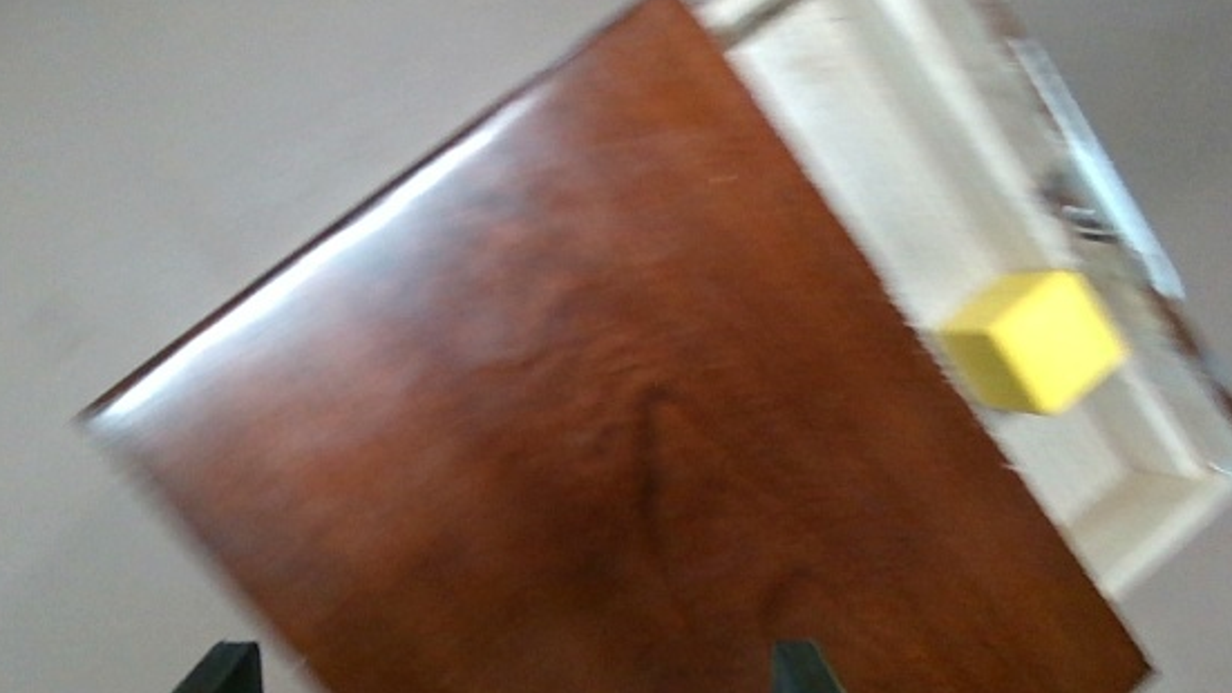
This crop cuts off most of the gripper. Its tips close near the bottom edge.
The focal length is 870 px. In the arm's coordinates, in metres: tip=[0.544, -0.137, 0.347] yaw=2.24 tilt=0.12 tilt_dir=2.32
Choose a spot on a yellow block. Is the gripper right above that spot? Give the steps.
Yellow block: at (1036, 340)
Going straight down, the gripper lands at: (490, 494)
Offset right in the picture ≈ 0.251 m
Offset up in the picture ≈ 0.043 m
Picture right, in the arm's axes = (cos(yaw), sin(yaw)) = (cos(2.24), sin(2.24)) = (-0.620, 0.784)
Picture up, in the arm's axes = (-sin(yaw), cos(yaw)) = (-0.784, -0.620)
Move = offset right × picture right + offset up × picture up = 0.251 × (-0.620, 0.784) + 0.043 × (-0.784, -0.620) = (-0.189, 0.170) m
Target = tip + move = (0.544, -0.137) + (-0.189, 0.170) = (0.355, 0.033) m
Distance to move = √((-0.189)² + 0.170²) = 0.254 m
Lined up (within 0.02 m)? 0.254 ≥ 0.02, so no
